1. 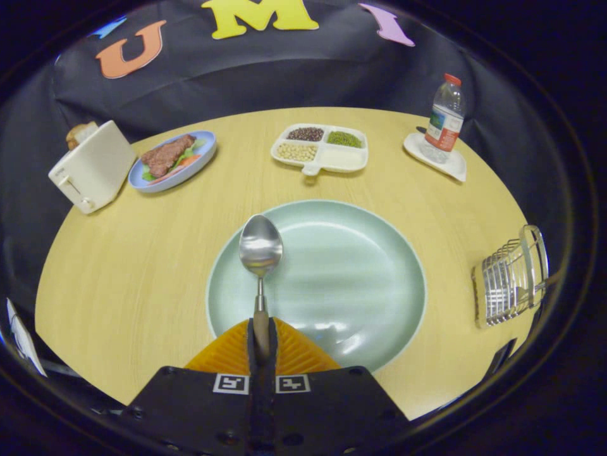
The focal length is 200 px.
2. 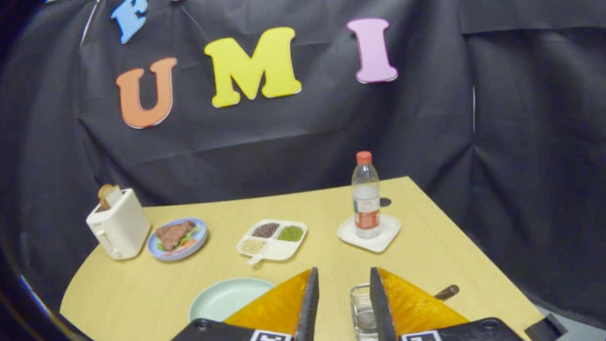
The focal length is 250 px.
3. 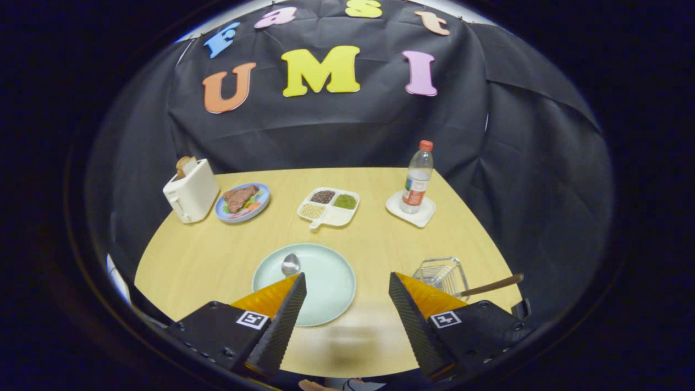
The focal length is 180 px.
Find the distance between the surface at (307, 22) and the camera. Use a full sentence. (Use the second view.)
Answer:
Measured from the camera, the surface at (307, 22) is 79.5 centimeters away.
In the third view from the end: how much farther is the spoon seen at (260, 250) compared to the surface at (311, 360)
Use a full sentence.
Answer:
Depth-wise, the spoon seen at (260, 250) exceeds the surface at (311, 360) by 9.1 centimeters.
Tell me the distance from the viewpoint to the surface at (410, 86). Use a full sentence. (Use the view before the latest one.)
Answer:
The z-distance from the camera to the surface at (410, 86) is 86.5 centimeters.
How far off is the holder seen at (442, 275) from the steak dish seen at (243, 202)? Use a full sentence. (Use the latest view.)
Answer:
The 3D distance between the steak dish seen at (243, 202) and the holder seen at (442, 275) comes to 59.2 centimeters.
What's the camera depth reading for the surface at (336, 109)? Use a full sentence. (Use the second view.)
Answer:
Measured from the camera, the surface at (336, 109) is 90.5 centimeters away.
